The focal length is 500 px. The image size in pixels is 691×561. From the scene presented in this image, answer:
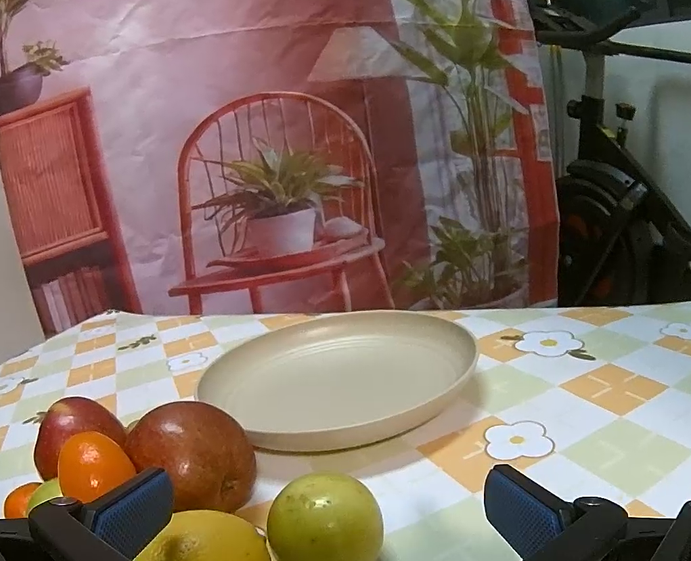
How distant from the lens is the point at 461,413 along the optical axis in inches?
11.73

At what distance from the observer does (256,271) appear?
3.348 ft

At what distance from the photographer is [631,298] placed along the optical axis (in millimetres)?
1163

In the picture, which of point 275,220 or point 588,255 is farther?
point 588,255

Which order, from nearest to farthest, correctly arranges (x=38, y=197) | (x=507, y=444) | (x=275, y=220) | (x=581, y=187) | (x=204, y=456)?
(x=204, y=456), (x=507, y=444), (x=38, y=197), (x=275, y=220), (x=581, y=187)

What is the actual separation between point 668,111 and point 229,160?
1.206 metres

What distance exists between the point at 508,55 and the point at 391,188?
1.579 feet

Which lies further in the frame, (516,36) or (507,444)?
(516,36)

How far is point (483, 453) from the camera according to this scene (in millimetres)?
252

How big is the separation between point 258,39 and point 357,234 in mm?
465

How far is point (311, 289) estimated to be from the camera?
106.8 cm

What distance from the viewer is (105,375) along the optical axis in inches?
18.16

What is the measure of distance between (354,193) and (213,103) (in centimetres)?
34.9

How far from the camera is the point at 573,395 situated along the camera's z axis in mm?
294

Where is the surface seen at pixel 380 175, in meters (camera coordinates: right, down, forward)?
(0.076, -0.228, 1.081)

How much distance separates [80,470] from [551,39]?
3.919 feet

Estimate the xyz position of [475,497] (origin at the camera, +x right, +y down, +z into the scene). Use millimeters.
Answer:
(63, 101, 219)

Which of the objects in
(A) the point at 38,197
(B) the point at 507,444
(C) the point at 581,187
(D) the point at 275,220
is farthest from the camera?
(C) the point at 581,187

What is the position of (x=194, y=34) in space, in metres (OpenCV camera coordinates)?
(-0.289, -0.496, 0.888)

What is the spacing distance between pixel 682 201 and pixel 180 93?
1.319 m

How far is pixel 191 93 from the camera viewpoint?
910 millimetres

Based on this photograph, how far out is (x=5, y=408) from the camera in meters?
0.413

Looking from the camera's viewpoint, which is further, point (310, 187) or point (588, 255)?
point (588, 255)
